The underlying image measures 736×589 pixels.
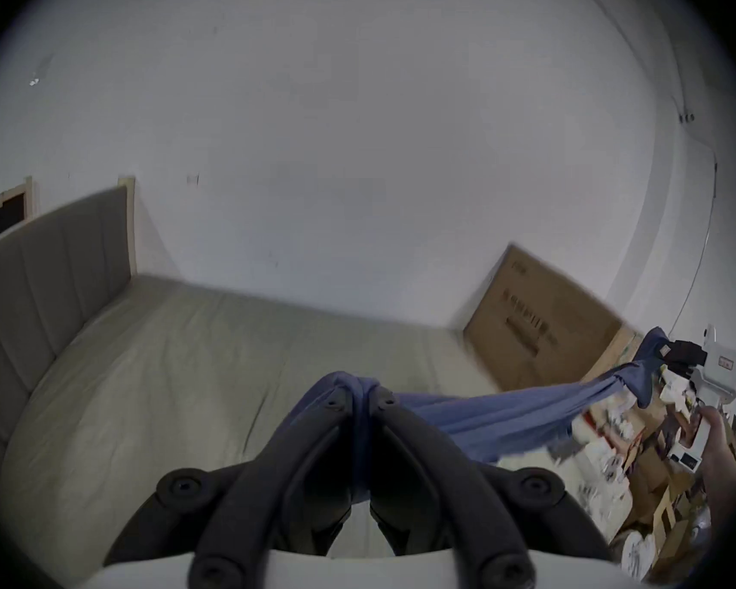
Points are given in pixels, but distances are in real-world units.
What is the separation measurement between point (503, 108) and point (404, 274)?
768 mm

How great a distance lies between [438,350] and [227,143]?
41.60 inches

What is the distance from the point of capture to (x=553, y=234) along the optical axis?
95.9cm

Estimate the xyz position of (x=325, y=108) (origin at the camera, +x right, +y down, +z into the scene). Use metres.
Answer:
(-0.122, -0.558, 0.590)

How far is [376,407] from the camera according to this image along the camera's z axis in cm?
8.9

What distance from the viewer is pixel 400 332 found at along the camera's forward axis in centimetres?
96.1

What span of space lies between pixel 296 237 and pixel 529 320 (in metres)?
0.90

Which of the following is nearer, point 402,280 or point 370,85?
point 370,85

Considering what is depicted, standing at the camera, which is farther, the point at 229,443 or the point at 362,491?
the point at 229,443

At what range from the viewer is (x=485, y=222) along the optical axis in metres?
0.88

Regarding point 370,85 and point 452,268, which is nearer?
point 370,85

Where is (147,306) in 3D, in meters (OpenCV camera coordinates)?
(-0.709, 0.043, 0.575)

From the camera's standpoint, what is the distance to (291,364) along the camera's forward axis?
2.070 feet

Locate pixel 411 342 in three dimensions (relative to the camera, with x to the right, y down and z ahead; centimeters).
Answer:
(16.9, 18.6, 92.0)

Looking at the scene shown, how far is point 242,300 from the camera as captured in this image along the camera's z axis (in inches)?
31.35

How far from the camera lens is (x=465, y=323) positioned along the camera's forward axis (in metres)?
1.14

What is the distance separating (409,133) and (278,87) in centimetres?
43.7

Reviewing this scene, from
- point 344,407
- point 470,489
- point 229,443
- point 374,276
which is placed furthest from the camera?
point 374,276

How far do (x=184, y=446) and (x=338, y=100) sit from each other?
0.96 meters

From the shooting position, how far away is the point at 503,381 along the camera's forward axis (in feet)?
2.74

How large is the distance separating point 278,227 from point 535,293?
96.0 cm

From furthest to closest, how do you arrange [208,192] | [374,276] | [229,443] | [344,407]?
[374,276], [208,192], [229,443], [344,407]

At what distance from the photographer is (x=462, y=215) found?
0.85m
